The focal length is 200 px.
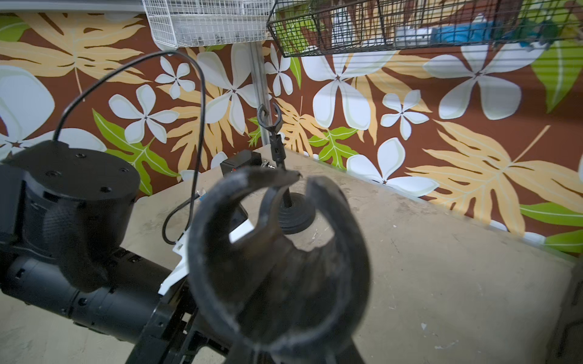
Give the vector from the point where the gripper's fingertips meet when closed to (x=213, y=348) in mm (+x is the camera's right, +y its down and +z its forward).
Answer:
(-59, 68, 61)

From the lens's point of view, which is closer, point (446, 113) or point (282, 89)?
point (446, 113)

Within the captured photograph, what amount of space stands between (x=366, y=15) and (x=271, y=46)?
1.058 feet

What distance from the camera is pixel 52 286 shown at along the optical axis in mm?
150

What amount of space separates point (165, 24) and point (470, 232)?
69.3 cm

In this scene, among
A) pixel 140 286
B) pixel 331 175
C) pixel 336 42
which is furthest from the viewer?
pixel 331 175

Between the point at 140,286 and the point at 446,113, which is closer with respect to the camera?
the point at 140,286

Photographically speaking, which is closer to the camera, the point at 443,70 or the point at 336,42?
the point at 443,70

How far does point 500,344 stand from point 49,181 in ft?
1.432

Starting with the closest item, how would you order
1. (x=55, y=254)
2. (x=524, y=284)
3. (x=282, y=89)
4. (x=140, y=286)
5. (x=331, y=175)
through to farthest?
(x=55, y=254) → (x=140, y=286) → (x=524, y=284) → (x=331, y=175) → (x=282, y=89)

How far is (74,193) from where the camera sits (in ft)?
0.416

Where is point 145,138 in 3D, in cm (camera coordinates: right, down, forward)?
(-39.7, -11.0, 56.1)

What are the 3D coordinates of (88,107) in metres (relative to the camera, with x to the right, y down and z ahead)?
(-0.460, -0.158, 0.466)

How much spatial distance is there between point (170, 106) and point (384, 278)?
2.114 feet

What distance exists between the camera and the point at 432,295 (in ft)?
0.928

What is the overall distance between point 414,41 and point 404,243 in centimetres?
28.6

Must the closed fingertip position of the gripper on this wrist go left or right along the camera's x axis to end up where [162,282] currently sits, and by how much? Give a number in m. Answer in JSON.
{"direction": "left", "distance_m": 0.106}

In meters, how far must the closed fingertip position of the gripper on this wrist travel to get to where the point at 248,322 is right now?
0.035

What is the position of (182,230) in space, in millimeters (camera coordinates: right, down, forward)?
(-231, 99, 439)

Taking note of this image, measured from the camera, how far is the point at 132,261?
183mm

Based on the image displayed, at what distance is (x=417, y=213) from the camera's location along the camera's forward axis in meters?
0.414

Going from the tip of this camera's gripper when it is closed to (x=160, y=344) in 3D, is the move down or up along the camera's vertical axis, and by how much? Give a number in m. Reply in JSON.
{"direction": "down", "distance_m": 0.056}

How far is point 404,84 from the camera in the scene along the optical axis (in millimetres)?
413

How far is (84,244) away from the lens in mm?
140

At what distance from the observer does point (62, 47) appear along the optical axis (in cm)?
41.3

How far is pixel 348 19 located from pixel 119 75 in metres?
0.539

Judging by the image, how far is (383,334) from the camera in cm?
25.1
